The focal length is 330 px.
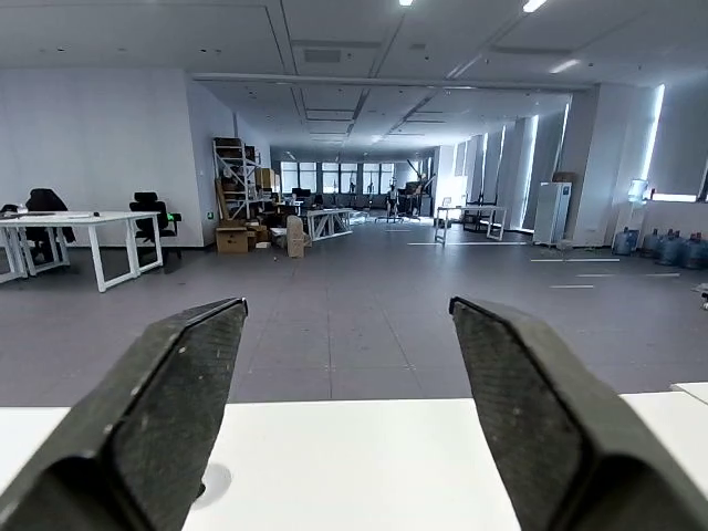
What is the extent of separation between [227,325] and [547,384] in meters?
0.073

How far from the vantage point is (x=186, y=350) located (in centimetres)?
6.8

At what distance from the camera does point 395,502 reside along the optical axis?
33.8cm

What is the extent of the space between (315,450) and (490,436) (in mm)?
368

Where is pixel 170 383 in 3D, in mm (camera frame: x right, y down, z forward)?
(-34, 18, 63)

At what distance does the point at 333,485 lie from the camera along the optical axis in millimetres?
356

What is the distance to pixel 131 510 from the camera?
5.3 cm

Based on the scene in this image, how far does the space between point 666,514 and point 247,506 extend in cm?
37.4

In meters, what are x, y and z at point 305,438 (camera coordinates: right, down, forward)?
(-0.057, 0.191, 0.418)

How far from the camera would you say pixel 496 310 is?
8.0cm

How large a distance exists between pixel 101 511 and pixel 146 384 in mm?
19

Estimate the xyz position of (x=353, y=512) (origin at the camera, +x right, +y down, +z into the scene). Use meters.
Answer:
(0.002, 0.221, 0.327)

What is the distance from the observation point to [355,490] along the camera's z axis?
1.148 ft

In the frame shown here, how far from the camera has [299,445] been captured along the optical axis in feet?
1.338

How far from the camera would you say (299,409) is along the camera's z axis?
472mm

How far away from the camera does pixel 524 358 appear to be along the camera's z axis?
6.4 cm
